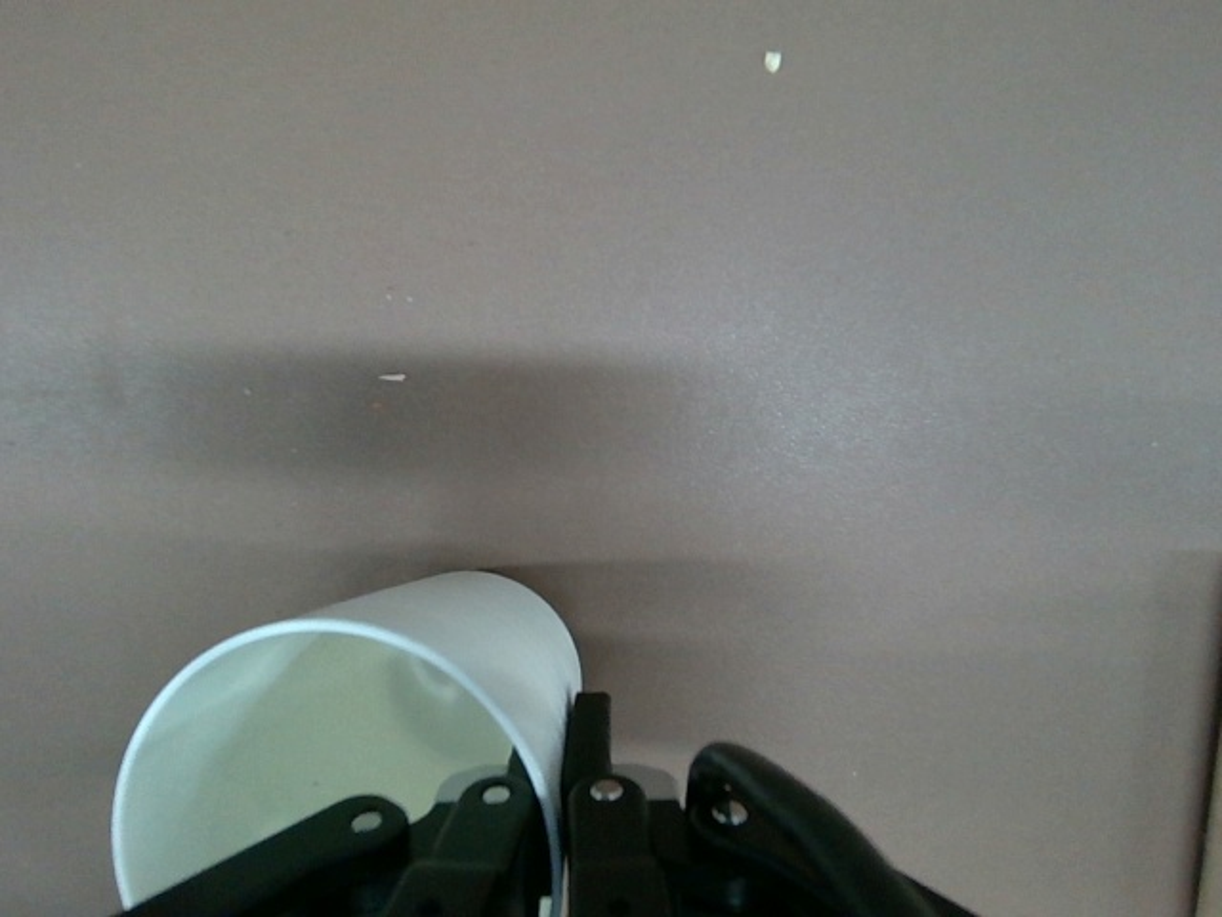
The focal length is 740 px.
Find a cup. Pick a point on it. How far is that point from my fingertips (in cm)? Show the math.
Where the fingertips would meet: at (566, 730), depth: about 16.4 cm
Cup: at (388, 692), depth: about 19.4 cm
Forward = object depth - fingertip depth = 19.4 - 16.4 = 3.0 cm
Right of the fingertips: about -4.9 cm
Down from the fingertips: about 0.1 cm
Distance = sqrt(forward^2 + right^2 + down^2) = sqrt(3.0^2 + (-4.9)^2 + 0.1^2) = 5.7 cm
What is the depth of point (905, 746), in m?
0.198
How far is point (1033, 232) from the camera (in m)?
0.189
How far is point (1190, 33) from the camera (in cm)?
18.6
